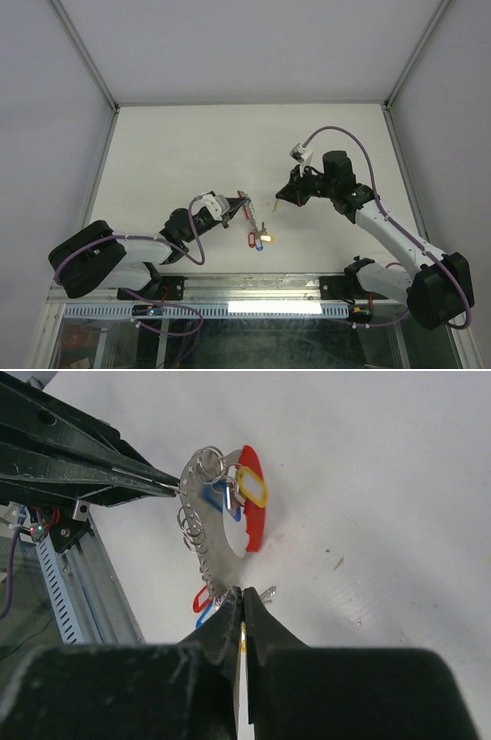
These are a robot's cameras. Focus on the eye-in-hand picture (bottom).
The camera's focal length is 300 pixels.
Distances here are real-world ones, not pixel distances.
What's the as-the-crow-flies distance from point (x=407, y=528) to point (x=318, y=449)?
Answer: ~12.3 cm
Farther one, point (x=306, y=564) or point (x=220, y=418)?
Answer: point (x=220, y=418)
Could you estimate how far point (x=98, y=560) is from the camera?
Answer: ~42.1 cm
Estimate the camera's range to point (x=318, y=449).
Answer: ~31.8 cm
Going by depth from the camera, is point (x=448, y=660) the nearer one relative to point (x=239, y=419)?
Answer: yep
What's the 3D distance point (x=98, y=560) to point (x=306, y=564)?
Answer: ~29.6 cm
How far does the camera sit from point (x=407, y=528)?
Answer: ~26.8 cm
